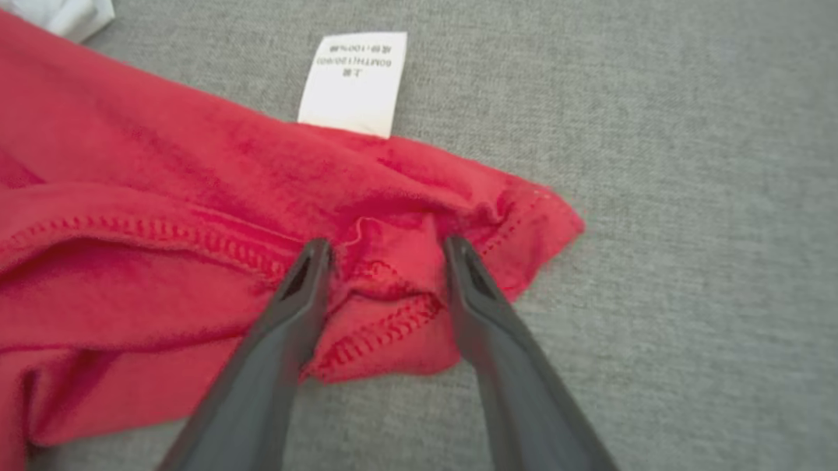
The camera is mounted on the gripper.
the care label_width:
2.7 cm
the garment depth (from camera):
9.9 cm
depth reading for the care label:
10.9 cm
